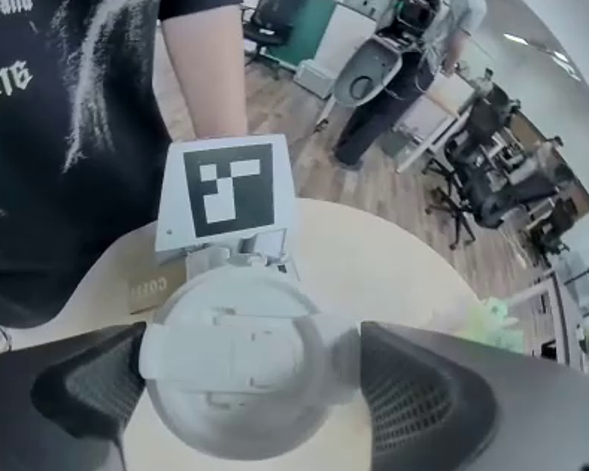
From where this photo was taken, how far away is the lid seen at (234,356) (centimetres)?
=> 7.3 centimetres.
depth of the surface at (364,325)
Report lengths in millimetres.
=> 88 millimetres.
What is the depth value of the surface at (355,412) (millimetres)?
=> 265 millimetres.
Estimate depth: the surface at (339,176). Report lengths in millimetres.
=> 1767 millimetres.
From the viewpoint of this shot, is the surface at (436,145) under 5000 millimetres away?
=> Yep.
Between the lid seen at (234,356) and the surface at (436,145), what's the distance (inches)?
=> 128.2 inches.
